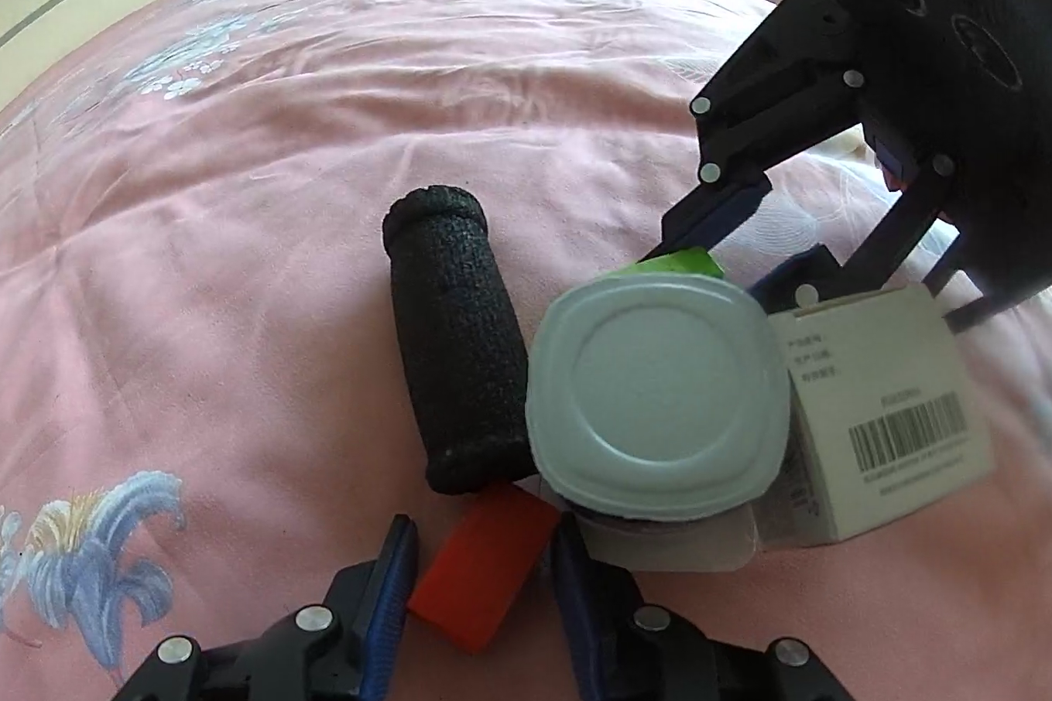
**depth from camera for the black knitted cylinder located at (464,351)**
11.1 centimetres.

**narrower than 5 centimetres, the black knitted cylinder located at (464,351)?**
Yes.

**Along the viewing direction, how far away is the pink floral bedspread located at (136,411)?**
12.7 centimetres.

